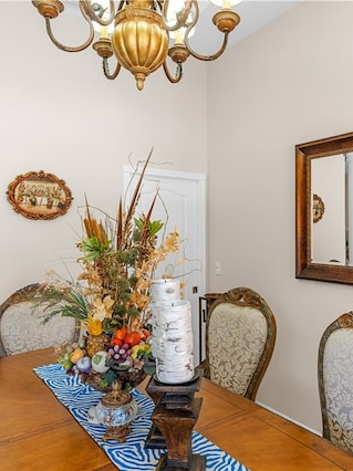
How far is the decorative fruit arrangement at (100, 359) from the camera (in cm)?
132.0
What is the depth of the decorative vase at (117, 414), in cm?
134.8
